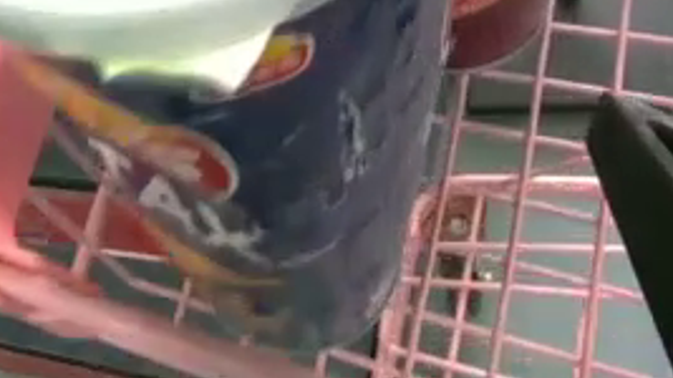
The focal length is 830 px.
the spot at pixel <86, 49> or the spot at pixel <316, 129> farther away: the spot at pixel <316, 129>
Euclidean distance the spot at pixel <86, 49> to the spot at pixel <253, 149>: 30 millimeters
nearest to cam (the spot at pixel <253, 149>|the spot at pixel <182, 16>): the spot at pixel <182, 16>
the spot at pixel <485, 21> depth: 268 millimeters
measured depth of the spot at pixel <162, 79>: 79 millimeters
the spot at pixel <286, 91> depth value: 89 millimeters
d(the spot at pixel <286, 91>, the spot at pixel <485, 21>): 191 millimeters
